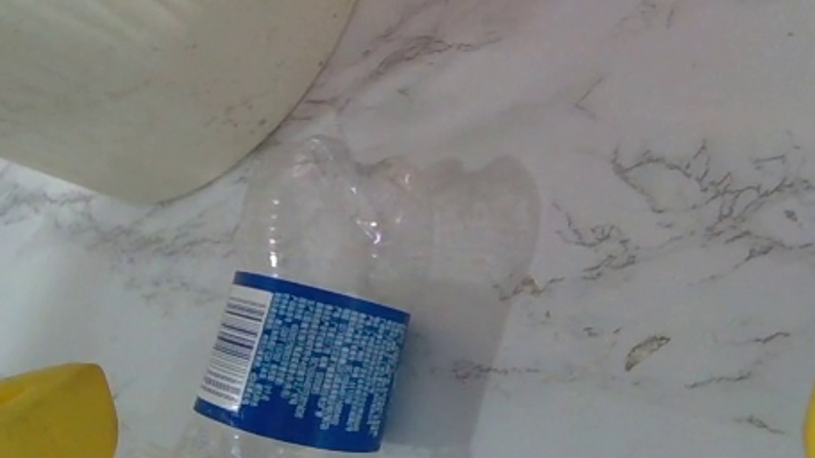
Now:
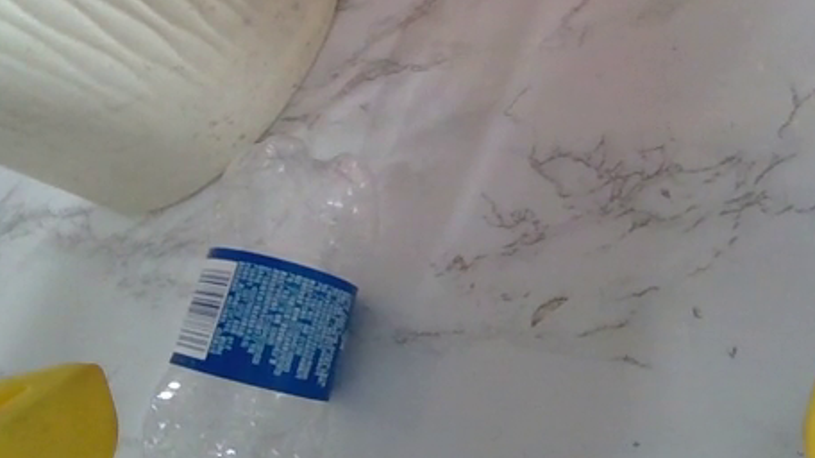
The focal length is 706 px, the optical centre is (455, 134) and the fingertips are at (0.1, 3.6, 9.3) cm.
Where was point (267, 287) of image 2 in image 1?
[309, 324]
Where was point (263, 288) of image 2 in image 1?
[305, 326]
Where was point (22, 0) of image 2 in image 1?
out of view
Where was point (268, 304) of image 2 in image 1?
[311, 344]
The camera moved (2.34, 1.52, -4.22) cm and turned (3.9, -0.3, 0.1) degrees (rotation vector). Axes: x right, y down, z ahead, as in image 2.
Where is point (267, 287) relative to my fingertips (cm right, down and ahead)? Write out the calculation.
Same point in image 1: (309, 324)
Lens distortion: small
Without the rotation = (309, 324) rotated by (-3.9, 0.3, -0.1) degrees = (310, 377)
Shift in y = 377 − 287 = 90 px
Pixels from centre = 377 − 134 = 243 px
Depth = (focal length × move down − pixels from centre × move ahead) ÷ shift = (706 × 1.52 − 243 × (-4.22)) ÷ 90 = (1073.12 − (-1025.46)) ÷ 90 = 2098.58 ÷ 90 = 23.3 cm
Right of the camera = (x − centre x) × depth ÷ focal length = (267 − 455) × 23.3 ÷ 706 = -6.2 cm
Down from the camera = (y − centre y) × depth ÷ focal length = (287 − 134) × 23.3 ÷ 706 = 5.0 cm
From the fingertips = (right, down, depth) − fingertips = (-6.2, 5.0, 23.3) − (0.1, 3.6, 9.3) = (-6.3, 1.4, 14.0) cm
Between the fingers? no
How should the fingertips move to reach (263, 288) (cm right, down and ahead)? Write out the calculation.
Same point in image 1: (305, 326)
Lens distortion: small
Without the rotation = (305, 326) rotated by (-3.9, 0.3, -0.1) degrees = (306, 379)
Shift in y = 379 − 288 = 91 px
Pixels from centre = 379 − 134 = 245 px
Depth = (focal length × move down − pixels from centre × move ahead) ÷ shift = (706 × 1.52 − 245 × (-4.22)) ÷ 91 = (1073.12 − (-1033.9)) ÷ 91 = 2107.02 ÷ 91 = 23.2 cm
Right of the camera = (x − centre x) × depth ÷ focal length = (263 − 455) × 23.2 ÷ 706 = -6.3 cm
Down from the camera = (y − centre y) × depth ÷ focal length = (288 − 134) × 23.2 ÷ 706 = 5.1 cm
From the fingertips = (right, down, depth) − fingertips = (-6.3, 5.1, 23.2) − (0.1, 3.6, 9.3) = (-6.4, 1.5, 13.9) cm
Between the fingers? no
